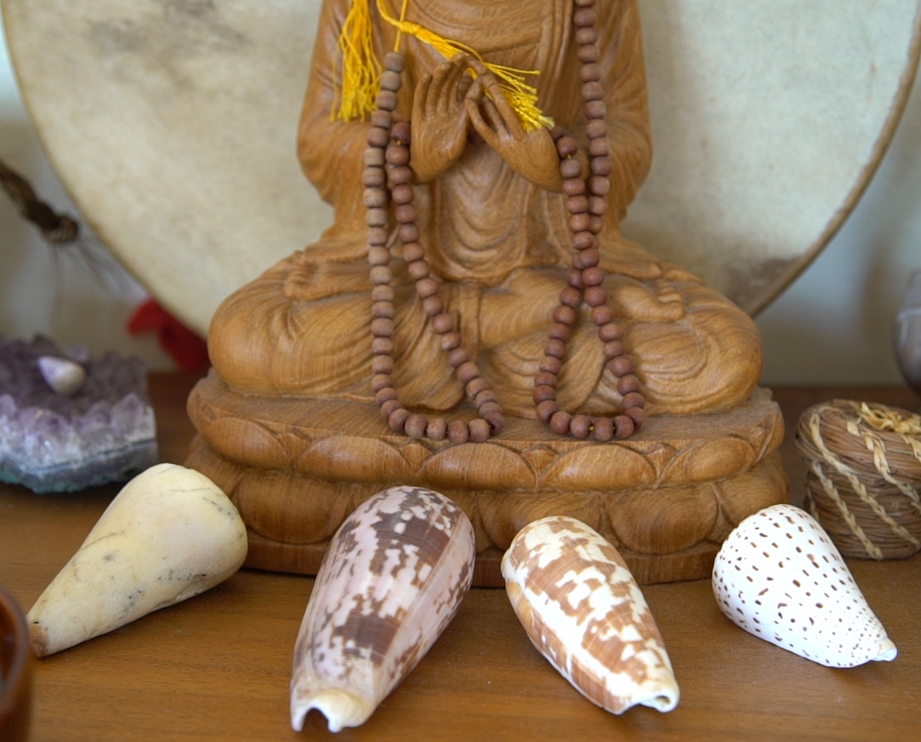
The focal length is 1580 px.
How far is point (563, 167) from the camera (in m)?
0.686
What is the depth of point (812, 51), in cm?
81.1
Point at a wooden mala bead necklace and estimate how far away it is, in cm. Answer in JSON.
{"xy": [425, 286], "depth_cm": 68.8}
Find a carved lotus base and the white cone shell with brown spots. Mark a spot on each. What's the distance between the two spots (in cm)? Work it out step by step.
Carved lotus base: at (490, 478), depth ≈ 64.8 cm
White cone shell with brown spots: at (379, 603), depth ≈ 56.9 cm
Gap across the image ≈ 5.7 cm
Depth gap = 64.8 − 56.9 = 7.9 cm
Total distance = √(gap across the image² + depth gap²) = √(5.7² + 7.9²) = 9.7 cm
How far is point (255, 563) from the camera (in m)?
0.669
